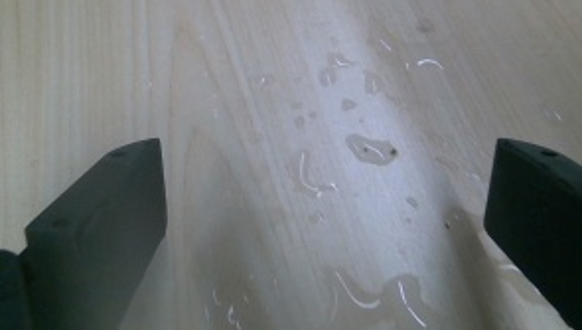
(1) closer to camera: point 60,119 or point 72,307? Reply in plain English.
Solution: I'd say point 72,307.
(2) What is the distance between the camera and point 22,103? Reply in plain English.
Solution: 133 millimeters or so.
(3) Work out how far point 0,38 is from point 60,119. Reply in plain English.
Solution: ~44 millimeters
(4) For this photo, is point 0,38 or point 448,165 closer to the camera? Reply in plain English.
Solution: I'd say point 448,165.
